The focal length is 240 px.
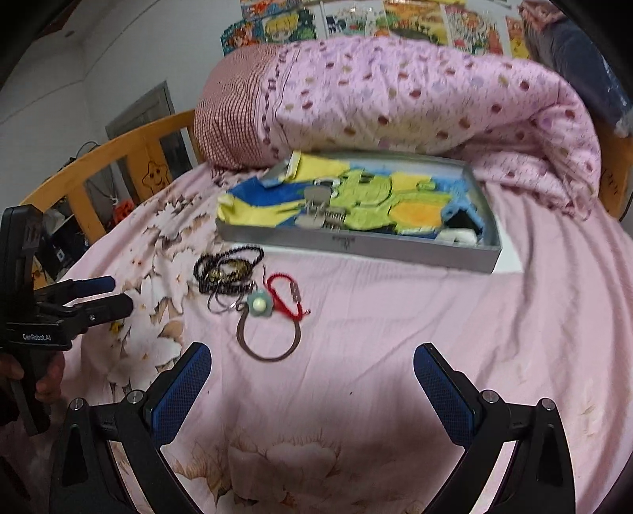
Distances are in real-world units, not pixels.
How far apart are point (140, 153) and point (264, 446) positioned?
2.144ft

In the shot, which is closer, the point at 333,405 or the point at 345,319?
the point at 333,405

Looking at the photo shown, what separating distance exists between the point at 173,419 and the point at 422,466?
132 millimetres

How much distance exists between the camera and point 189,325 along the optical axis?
21.1cm

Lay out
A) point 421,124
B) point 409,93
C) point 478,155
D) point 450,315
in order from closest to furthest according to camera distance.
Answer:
1. point 450,315
2. point 409,93
3. point 421,124
4. point 478,155

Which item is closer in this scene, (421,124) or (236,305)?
(236,305)

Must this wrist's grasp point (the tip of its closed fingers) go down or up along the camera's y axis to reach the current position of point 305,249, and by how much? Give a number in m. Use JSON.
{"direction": "up", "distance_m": 0.066}

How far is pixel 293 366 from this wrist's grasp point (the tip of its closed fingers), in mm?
54

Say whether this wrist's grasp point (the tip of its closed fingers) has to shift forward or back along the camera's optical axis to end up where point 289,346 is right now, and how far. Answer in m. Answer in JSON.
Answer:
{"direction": "forward", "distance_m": 0.056}

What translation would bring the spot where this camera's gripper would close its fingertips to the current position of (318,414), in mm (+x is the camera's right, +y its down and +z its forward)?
(3, 54, 11)

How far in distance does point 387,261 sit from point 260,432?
0.628ft

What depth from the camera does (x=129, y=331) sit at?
0.216m

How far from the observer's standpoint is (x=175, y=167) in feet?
4.645

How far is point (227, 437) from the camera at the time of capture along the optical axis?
0.130m

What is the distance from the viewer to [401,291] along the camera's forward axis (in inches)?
8.03

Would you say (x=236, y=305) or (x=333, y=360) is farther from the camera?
(x=236, y=305)

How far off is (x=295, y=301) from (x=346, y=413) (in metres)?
0.110

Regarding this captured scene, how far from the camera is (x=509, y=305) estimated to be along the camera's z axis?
166 mm

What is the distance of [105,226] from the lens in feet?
4.702

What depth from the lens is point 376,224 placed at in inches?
11.32

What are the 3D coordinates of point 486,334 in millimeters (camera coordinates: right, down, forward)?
(139, 47, 153)

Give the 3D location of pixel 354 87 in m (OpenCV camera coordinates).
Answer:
(0.071, -0.312, 0.308)

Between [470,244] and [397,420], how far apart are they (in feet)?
0.535

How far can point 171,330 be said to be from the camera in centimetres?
21.0

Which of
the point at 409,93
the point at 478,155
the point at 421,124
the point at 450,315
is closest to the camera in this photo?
the point at 450,315

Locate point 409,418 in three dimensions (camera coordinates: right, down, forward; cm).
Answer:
(6.1, 9.0, 12.5)

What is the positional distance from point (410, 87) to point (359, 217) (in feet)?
0.782
